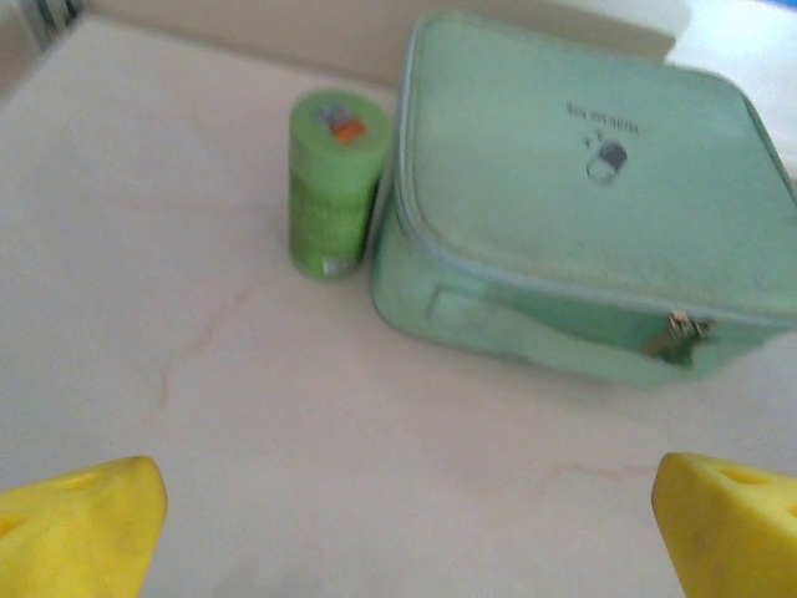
[request] Is the green canister small enough across to fit a 1 inch opening? Return a boolean.
[reply] False
[request] closer to camera: the green canister or the mint-green zip pouch?
[reply] The nearer to the camera, of the green canister and the mint-green zip pouch, is the green canister.
[request] Compute the norm of the vector from the mint-green zip pouch seen at (585, 187) to the green canister seen at (334, 181).
[reply] The straight-line distance between the mint-green zip pouch and the green canister is 5.6 inches.
